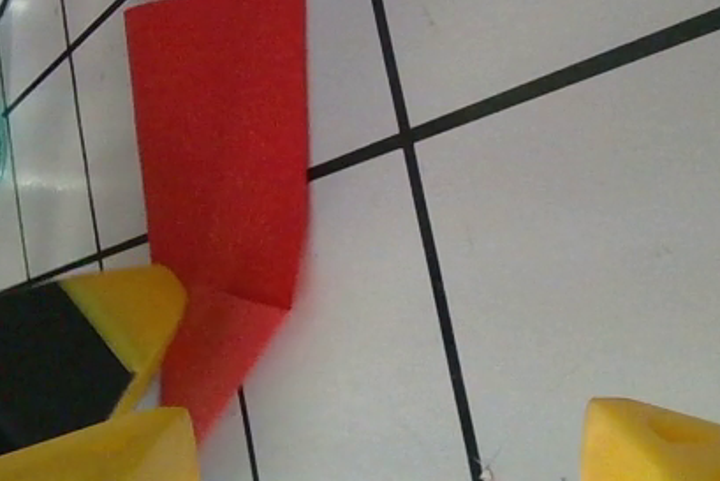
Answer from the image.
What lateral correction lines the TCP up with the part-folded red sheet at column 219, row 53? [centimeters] 5.4cm to the left
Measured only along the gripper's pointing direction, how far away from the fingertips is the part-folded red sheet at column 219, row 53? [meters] 0.167m
